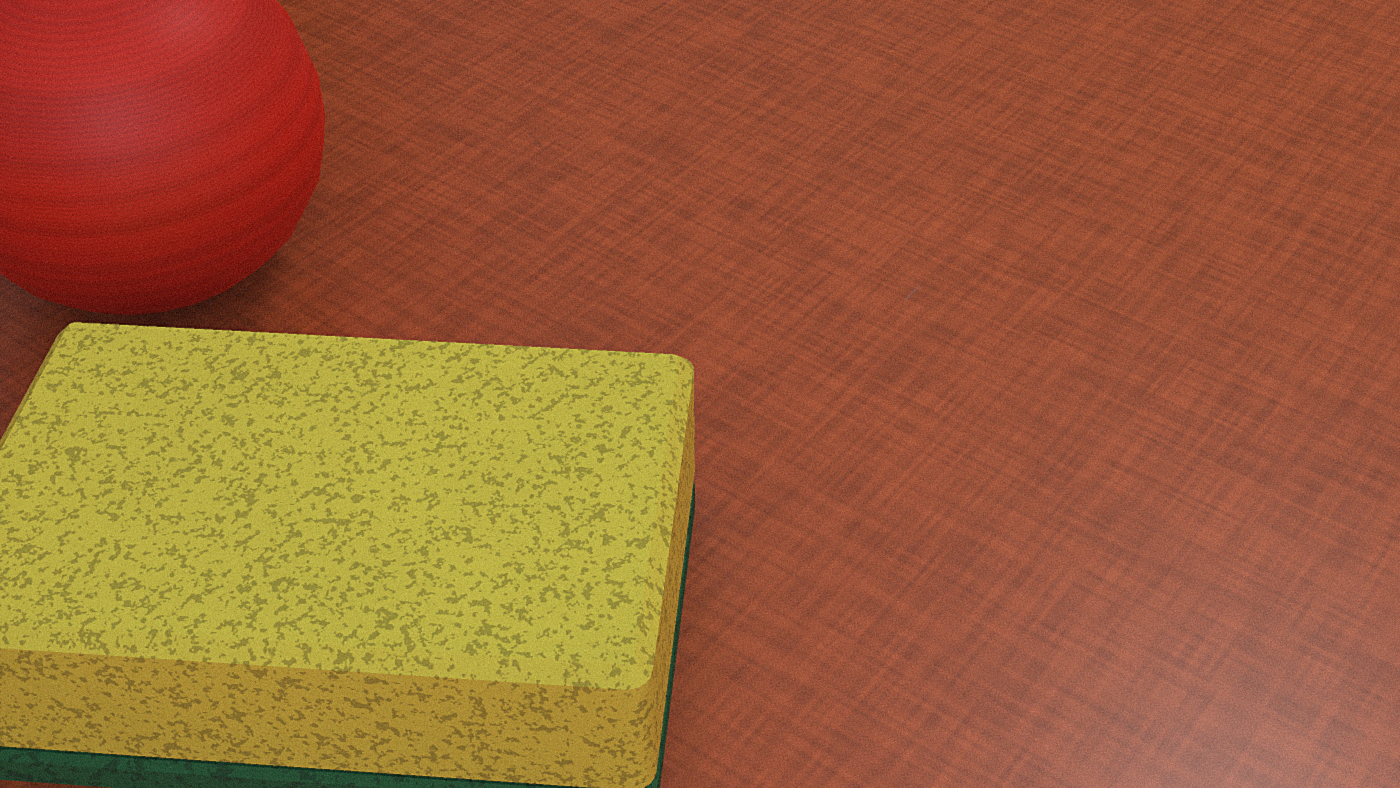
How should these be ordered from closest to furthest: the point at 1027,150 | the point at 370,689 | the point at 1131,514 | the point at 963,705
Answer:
the point at 370,689
the point at 963,705
the point at 1131,514
the point at 1027,150

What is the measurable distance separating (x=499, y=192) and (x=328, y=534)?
4.44 inches

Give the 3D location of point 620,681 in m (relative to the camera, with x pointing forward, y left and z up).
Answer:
(0.198, 0.009, -0.032)

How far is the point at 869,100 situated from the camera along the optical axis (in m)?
0.334

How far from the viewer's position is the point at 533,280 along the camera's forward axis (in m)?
0.295

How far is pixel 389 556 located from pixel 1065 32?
0.198 meters

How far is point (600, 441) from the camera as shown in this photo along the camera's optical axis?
22.5cm

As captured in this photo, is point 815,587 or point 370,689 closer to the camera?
point 370,689

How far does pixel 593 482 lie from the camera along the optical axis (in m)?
0.219

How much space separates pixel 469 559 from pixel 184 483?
3.8 centimetres

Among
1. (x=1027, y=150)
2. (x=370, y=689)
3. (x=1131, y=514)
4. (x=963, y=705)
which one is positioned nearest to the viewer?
(x=370, y=689)

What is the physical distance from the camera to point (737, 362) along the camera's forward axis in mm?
279

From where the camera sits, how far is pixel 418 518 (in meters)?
0.215

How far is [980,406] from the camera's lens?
0.272 m

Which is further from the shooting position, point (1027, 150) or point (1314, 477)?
point (1027, 150)

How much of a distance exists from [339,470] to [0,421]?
0.078m

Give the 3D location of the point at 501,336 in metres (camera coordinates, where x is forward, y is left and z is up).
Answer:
(0.284, 0.031, 0.009)

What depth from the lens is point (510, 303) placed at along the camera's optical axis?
29.0 centimetres

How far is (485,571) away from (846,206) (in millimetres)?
124

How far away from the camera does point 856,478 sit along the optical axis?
26.0cm

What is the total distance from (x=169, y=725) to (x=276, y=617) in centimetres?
2.1

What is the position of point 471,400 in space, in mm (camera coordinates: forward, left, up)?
(231, 29, -1)

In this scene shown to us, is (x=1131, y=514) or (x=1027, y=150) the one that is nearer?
(x=1131, y=514)
